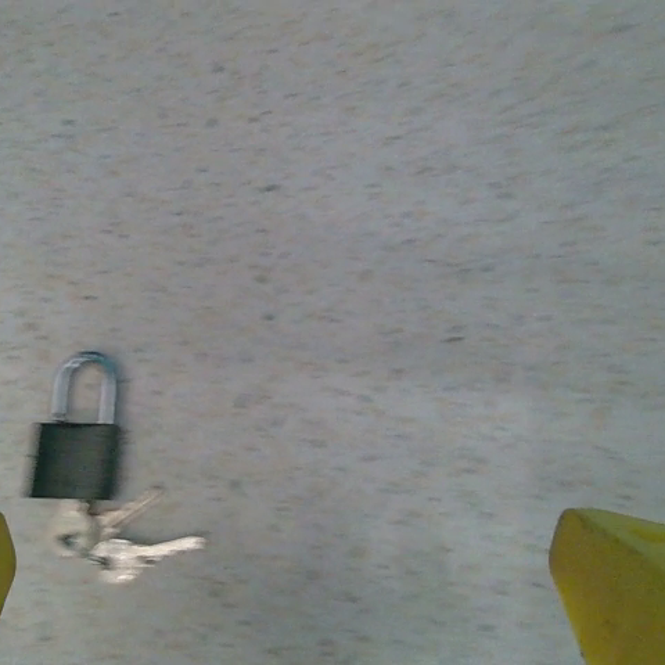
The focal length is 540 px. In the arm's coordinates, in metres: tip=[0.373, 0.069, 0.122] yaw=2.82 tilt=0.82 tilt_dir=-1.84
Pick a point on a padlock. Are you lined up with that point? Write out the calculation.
Padlock: pixel (75, 457)
Spot straight below the gripper: (296, 542)
Error right in the picture: about -0.083 m
Error up in the picture: about 0.029 m
Picture right, in the arm's axes = (cos(yaw), sin(yaw)) = (cos(2.82), sin(2.82)) = (-0.949, 0.316)
Picture up, in the arm's axes = (-sin(yaw), cos(yaw)) = (-0.316, -0.949)
Move = error right * picture right + error up * picture up = -0.083 * (-0.949, 0.316) + 0.029 * (-0.316, -0.949) = (0.070, -0.054) m
New position = tip + move = (0.373, 0.069) + (0.070, -0.054) = (0.443, 0.015) m
Distance to move = sqrt(0.070^2 + (-0.054)^2) = 0.088 m
Lined up (within 0.02 m)? 0.088 >= 0.02, so no
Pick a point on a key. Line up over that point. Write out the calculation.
Key: pixel (146, 549)
Spot straight below the gripper: (296, 542)
Error right in the picture: about -0.056 m
Error up in the picture: about -0.003 m
Picture right, in the arm's axes = (cos(yaw), sin(yaw)) = (cos(2.82), sin(2.82)) = (-0.949, 0.316)
Picture up, in the arm's axes = (-sin(yaw), cos(yaw)) = (-0.316, -0.949)
Move = error right * picture right + error up * picture up = -0.056 * (-0.949, 0.316) + (-0.003) * (-0.316, -0.949) = (0.054, -0.015) m
New position = tip + move = (0.373, 0.069) + (0.054, -0.015) = (0.427, 0.054) m
Distance to move = sqrt(0.054^2 + (-0.015)^2) = 0.056 m
Lined up to begin with (within 0.02 m)? 0.056 >= 0.02, so no
